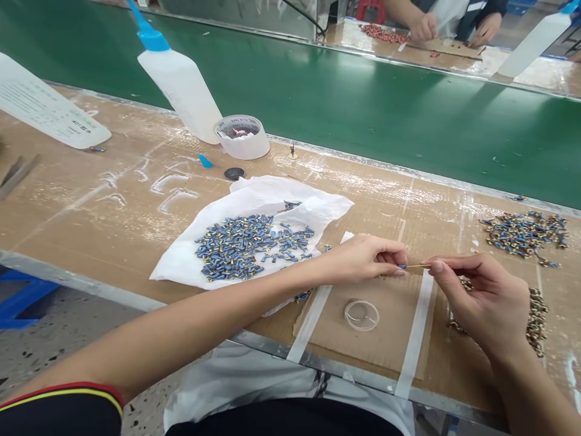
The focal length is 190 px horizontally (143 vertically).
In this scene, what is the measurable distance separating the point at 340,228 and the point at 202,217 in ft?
0.682

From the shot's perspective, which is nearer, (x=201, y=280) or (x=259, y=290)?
(x=259, y=290)

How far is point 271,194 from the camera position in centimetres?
31.2

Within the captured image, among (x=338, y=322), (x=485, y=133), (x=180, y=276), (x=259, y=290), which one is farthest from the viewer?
(x=485, y=133)

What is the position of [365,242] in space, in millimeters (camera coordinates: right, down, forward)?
(91, 39, 217)

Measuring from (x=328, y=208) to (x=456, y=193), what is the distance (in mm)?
261

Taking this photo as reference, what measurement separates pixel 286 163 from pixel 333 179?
102 mm

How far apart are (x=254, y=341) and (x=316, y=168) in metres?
0.355

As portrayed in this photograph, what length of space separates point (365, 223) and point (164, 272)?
0.290 metres

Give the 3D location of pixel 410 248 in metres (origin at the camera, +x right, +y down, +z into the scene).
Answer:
(0.188, 0.063, 0.271)

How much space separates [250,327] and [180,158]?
15.30 inches

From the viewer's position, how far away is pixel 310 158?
0.378 metres

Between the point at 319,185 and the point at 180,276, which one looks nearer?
the point at 180,276

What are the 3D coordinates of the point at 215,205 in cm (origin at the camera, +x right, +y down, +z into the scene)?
(-10.7, -2.5, 31.1)

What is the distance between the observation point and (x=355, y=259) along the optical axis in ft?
0.683

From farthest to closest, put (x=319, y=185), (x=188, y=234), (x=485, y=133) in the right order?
(x=485, y=133) > (x=319, y=185) > (x=188, y=234)

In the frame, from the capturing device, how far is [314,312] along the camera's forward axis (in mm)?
243

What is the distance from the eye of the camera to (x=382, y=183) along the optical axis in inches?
13.28

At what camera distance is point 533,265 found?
238 mm

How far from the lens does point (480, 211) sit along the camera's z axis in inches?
11.32

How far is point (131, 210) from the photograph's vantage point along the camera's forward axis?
34.9 cm

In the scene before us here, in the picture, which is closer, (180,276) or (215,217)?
(180,276)

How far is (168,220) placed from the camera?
33.4 cm
